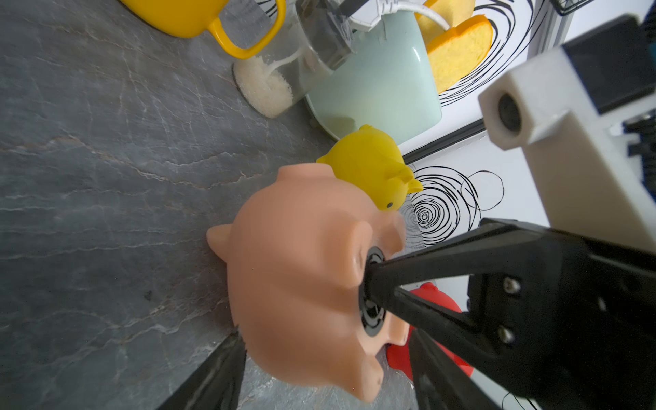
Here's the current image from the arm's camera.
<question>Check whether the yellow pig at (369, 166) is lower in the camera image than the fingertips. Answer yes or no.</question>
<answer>no</answer>
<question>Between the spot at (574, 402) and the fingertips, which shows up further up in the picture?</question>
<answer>the fingertips</answer>
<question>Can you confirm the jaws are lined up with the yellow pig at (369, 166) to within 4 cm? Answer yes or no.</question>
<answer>no</answer>
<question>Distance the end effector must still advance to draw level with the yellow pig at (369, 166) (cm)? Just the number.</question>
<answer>19.2</answer>
